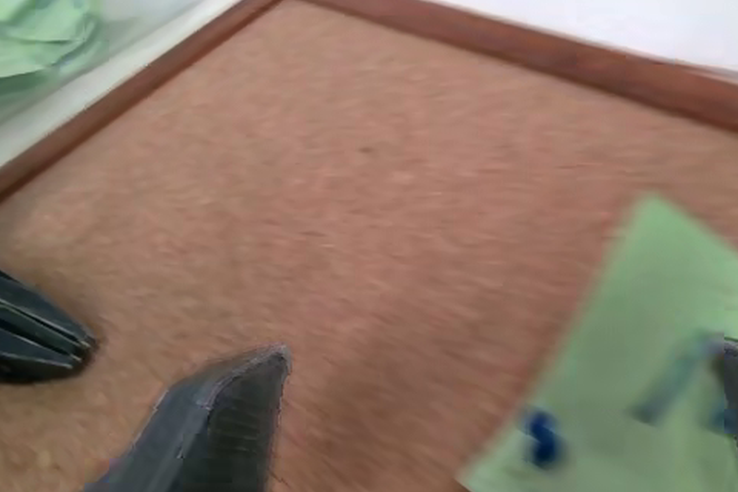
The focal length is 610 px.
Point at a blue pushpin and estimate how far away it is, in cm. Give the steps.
Position in the image: (540, 426)
Edges: (539, 410), (548, 466)
Span in the image = √((548 - 539)² + (466 - 410)²) = 57 px
Actual span ≈ 1.2 cm
Depth = focal length × actual span / span in the image = 610 × 1.2 / 57 = 12.8 cm
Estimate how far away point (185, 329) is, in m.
0.161
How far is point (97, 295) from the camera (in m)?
0.175
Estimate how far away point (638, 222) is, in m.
0.149
